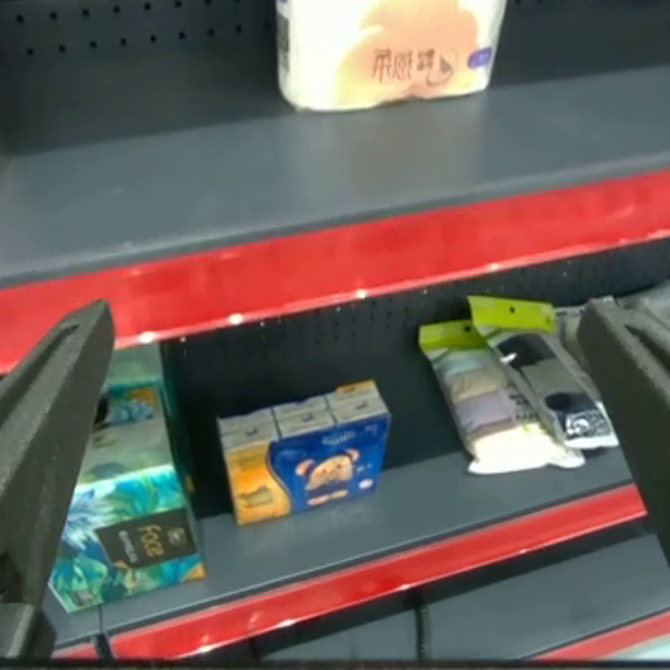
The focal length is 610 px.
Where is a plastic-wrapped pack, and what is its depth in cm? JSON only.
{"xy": [510, 443], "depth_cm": 68.9}
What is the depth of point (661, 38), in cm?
54.3
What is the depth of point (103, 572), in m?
0.548
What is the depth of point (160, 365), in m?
0.551
